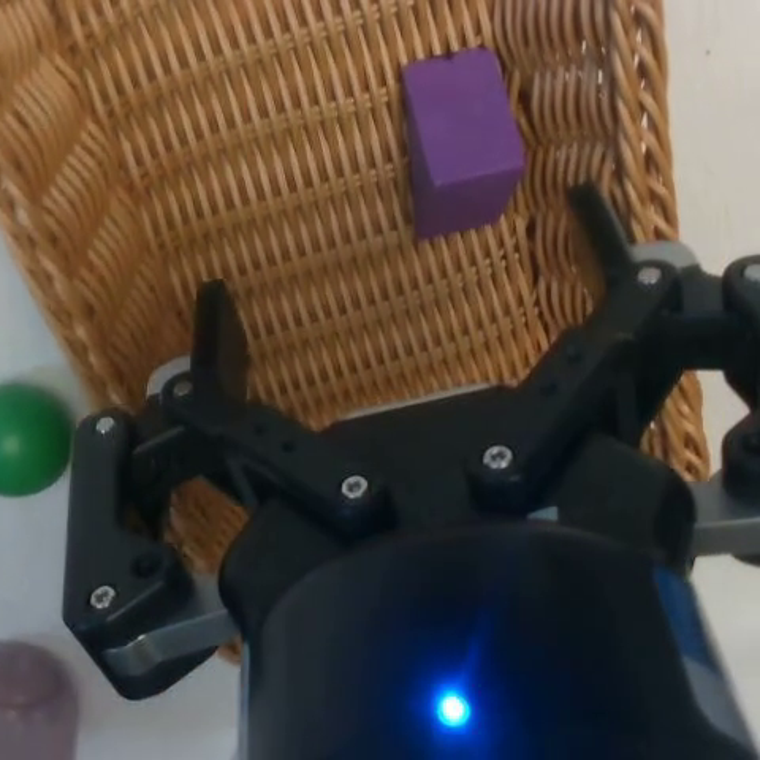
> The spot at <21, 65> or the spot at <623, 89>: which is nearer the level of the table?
the spot at <21, 65>
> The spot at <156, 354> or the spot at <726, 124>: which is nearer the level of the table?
the spot at <726, 124>
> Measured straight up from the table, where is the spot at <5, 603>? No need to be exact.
0 cm
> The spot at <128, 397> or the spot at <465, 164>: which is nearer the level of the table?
the spot at <465, 164>
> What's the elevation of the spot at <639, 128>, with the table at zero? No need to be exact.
6 cm
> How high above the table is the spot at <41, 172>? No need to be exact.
5 cm
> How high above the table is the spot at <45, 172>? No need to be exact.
5 cm
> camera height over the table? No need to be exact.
33 cm
